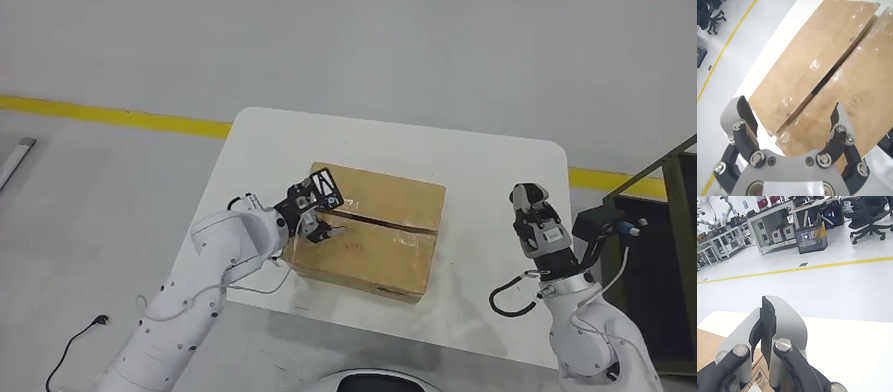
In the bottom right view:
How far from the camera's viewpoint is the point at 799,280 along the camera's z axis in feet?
6.698

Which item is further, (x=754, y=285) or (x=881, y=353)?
(x=754, y=285)

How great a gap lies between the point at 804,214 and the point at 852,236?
92.9 centimetres

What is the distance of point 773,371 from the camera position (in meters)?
0.086

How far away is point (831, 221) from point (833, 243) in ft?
3.037

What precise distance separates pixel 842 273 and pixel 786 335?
187.1cm

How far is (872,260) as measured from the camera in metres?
1.929

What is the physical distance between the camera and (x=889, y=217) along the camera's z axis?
2875 millimetres

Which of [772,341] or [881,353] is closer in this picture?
[772,341]

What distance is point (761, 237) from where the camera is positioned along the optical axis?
3.384 m

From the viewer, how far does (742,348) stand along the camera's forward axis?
0.076m

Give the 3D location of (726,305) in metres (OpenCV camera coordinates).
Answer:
(-0.983, 0.150, 2.094)

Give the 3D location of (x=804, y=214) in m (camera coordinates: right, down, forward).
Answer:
(0.133, -1.367, 2.852)

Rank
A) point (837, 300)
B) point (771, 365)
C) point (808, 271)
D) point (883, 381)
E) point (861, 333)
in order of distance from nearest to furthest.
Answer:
point (771, 365)
point (883, 381)
point (861, 333)
point (837, 300)
point (808, 271)

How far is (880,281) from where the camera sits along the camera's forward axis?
1.565 m

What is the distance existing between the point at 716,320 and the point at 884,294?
1.327 m

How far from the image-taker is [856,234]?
2.537m

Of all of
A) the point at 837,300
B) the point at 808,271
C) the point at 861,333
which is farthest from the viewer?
the point at 808,271

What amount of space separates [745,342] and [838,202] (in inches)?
144.07

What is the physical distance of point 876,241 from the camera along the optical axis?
229.1 centimetres

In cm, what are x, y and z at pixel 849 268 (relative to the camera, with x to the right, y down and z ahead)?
(59.5, -29.2, 192.3)

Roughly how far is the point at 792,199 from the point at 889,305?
7.616 feet

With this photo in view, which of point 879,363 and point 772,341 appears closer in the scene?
point 772,341
